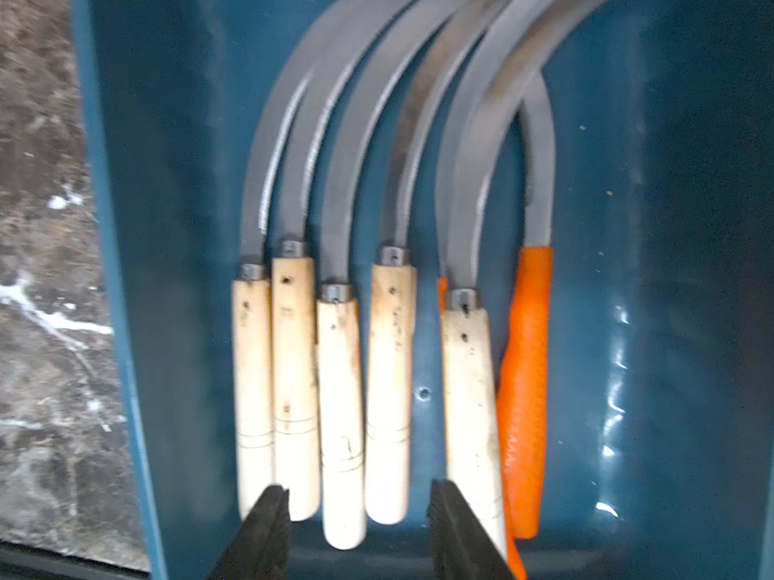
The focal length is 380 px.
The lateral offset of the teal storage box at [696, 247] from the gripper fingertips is fourteen centimetres right.
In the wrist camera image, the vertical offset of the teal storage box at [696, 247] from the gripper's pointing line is three centimetres up.
